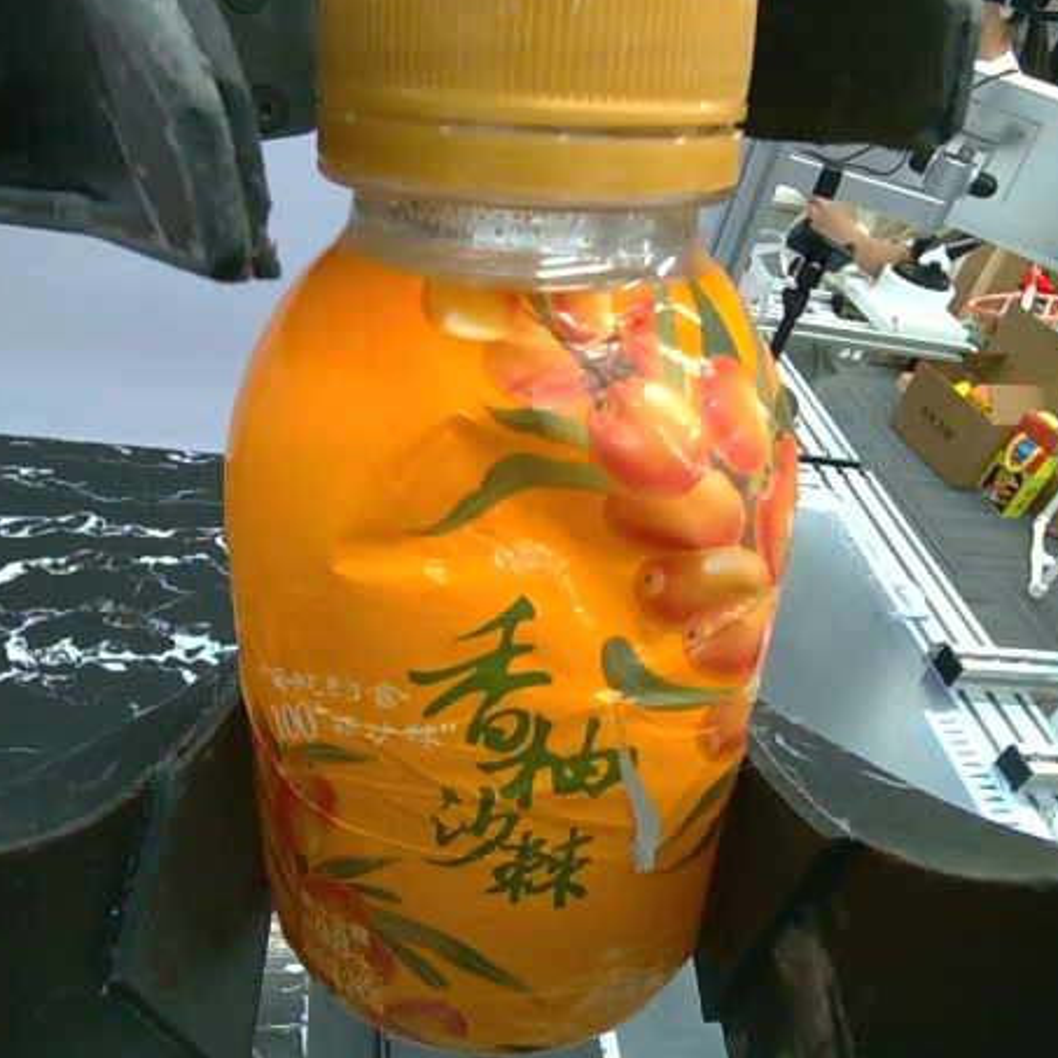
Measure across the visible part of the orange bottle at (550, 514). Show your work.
Real size: about 5.6 cm
Endpoints: (230, 514), (790, 514)
Size in pixels = 790 - 230 = 560 px
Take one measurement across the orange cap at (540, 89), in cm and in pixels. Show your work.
Real size: about 3.7 cm
Endpoints: (321, 89), (746, 89)
Size in pixels = 746 - 321 = 425 px
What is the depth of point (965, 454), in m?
2.819
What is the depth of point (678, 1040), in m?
0.516
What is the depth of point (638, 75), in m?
0.071
